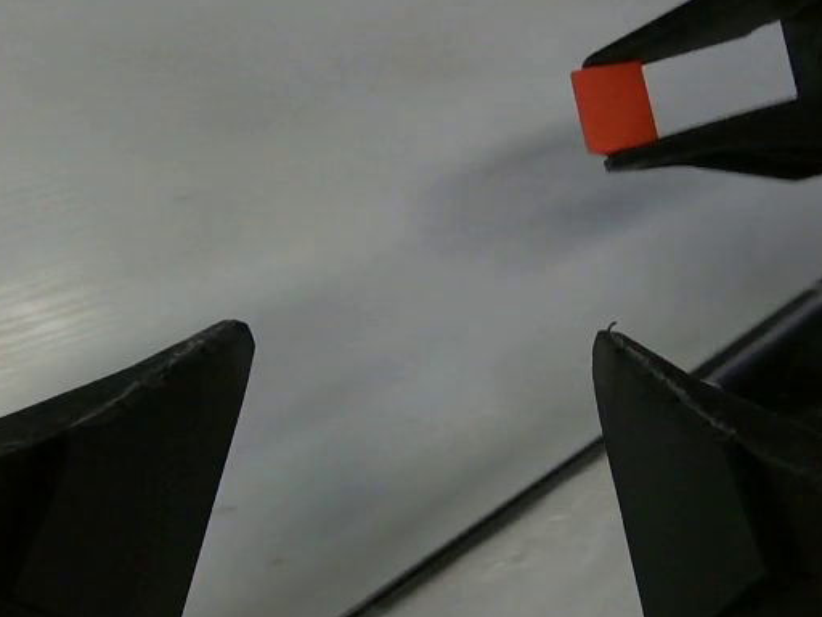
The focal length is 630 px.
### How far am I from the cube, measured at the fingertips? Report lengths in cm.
11.4

